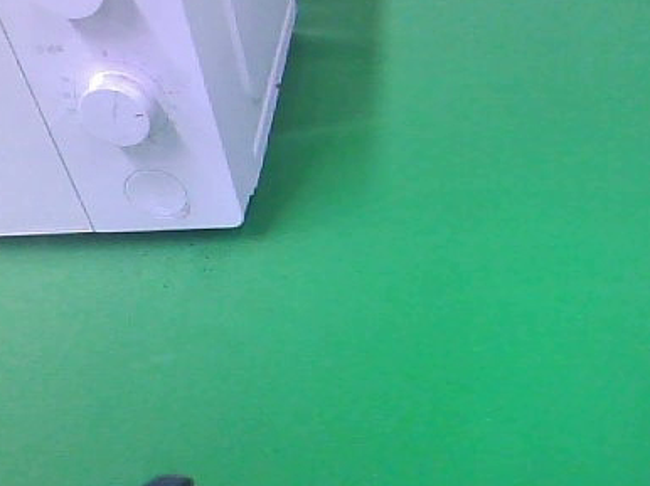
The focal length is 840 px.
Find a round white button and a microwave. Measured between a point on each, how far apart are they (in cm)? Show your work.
Round white button: at (118, 113), depth ≈ 43.8 cm
Microwave: at (93, 88), depth ≈ 43.0 cm
Offset in the image plane ≈ 1.4 cm
Depth offset = 43.8 - 43.0 = 0.8 cm
Total distance = √(offset in the image plane² + depth offset²) = √(1.4² + 0.8²) = 1.6 cm
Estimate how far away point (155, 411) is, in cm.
45.1
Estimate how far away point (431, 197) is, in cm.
55.7
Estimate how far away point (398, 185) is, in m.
0.566
